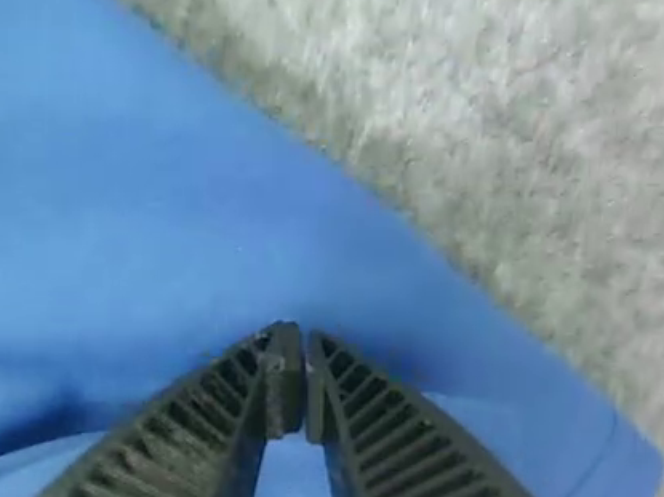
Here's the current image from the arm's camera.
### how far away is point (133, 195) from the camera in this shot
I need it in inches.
5.0 inches

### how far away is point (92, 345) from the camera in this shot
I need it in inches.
5.2 inches

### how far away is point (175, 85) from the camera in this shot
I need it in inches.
4.9 inches

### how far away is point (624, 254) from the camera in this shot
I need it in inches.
6.3 inches

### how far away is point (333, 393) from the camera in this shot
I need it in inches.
4.4 inches

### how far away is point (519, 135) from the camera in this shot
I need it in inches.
5.9 inches

